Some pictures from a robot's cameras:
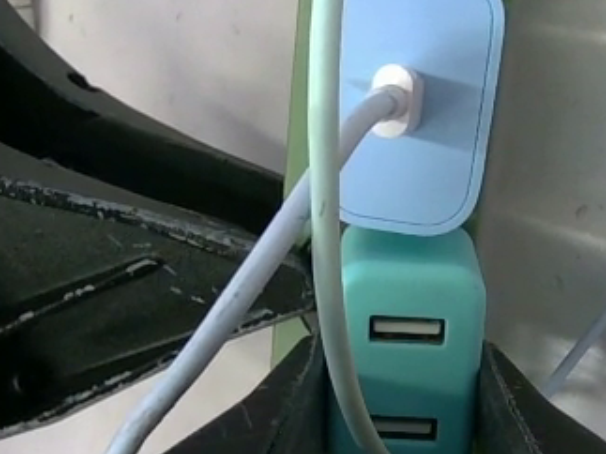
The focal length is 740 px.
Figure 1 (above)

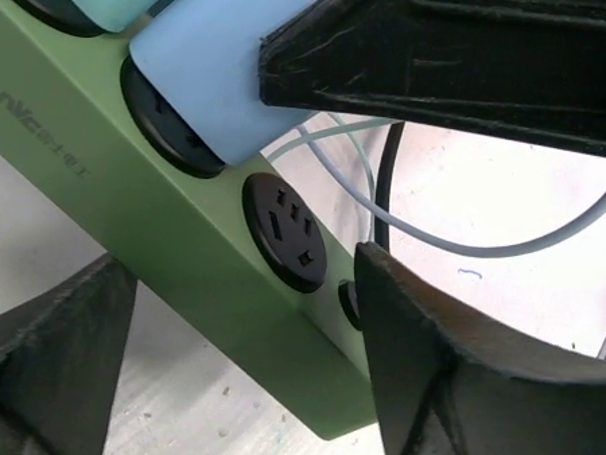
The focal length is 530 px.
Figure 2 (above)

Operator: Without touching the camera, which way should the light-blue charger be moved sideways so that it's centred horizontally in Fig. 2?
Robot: right
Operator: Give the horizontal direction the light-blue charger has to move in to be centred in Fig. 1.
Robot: left
